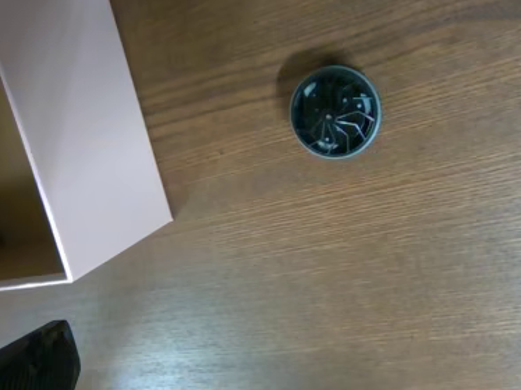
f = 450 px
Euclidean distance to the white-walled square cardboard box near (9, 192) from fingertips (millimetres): 355
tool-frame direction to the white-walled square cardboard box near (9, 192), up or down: down
